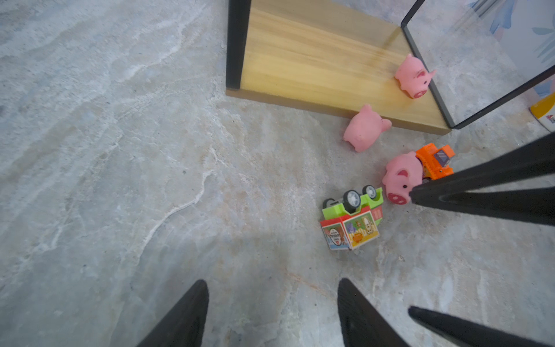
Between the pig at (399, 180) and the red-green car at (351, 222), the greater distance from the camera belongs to the pig.
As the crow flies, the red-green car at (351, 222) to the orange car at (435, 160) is 13.5 cm.
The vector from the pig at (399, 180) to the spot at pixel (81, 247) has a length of 24.1 cm.
